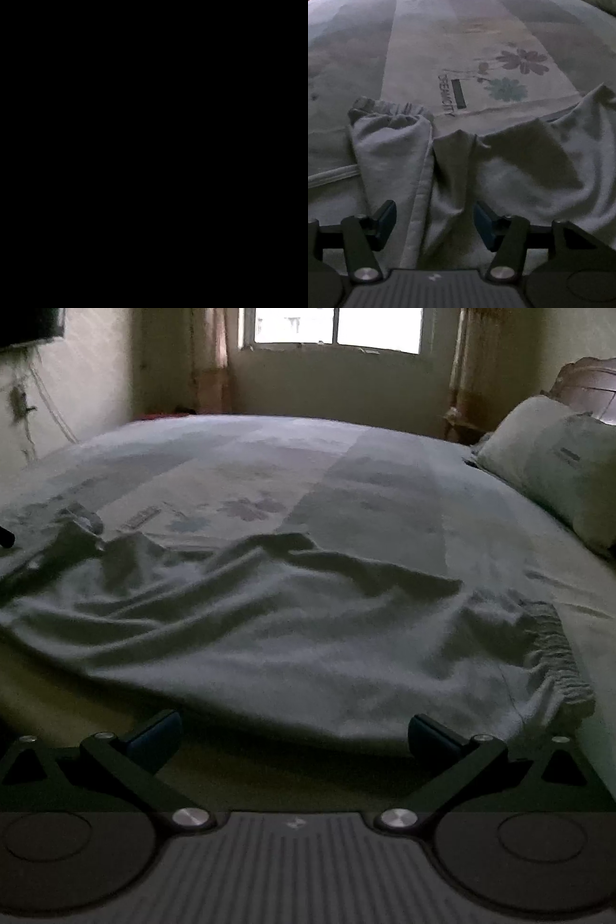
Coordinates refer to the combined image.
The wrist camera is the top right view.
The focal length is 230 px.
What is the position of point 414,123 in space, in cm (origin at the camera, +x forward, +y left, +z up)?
(27.9, 5.8, 3.8)

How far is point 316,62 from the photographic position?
0.433m

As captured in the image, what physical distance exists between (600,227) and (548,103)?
209mm

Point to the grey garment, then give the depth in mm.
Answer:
[545, 165], 272 mm

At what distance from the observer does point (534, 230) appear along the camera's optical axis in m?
0.095

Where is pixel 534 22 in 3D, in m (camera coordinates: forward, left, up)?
(0.545, -0.213, 0.360)

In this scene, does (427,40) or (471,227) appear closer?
(471,227)

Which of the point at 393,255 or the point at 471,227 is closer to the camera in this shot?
the point at 393,255

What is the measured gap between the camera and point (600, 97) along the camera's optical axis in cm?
34.6

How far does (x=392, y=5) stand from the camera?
2.089ft

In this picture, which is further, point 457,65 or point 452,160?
point 457,65

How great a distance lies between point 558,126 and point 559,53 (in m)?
0.244

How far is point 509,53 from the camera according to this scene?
1.440 feet

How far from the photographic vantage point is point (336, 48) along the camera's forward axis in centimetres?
46.7

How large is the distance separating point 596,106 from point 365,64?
0.440 metres

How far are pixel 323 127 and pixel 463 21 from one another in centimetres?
43.7

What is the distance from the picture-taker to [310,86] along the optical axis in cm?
37.6

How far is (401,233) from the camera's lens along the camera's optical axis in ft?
0.676
